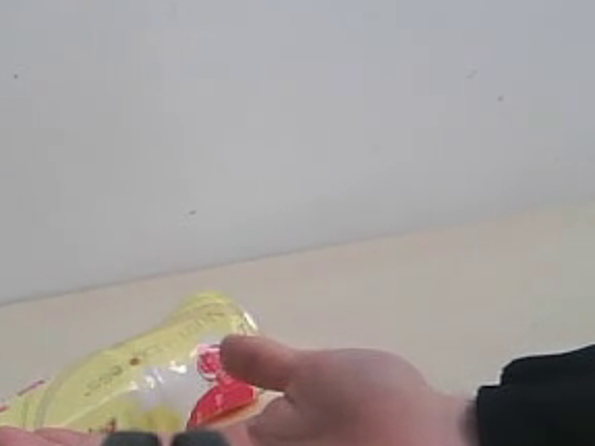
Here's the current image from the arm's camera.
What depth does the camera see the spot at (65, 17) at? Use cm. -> 63.3 centimeters
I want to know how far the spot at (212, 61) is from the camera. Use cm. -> 64.6 centimeters
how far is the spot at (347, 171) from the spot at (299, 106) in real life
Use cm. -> 5.4 centimeters
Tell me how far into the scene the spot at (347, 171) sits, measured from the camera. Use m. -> 0.679 meters
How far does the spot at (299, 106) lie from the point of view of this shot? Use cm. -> 65.9 centimeters
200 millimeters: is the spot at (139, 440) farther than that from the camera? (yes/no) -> no
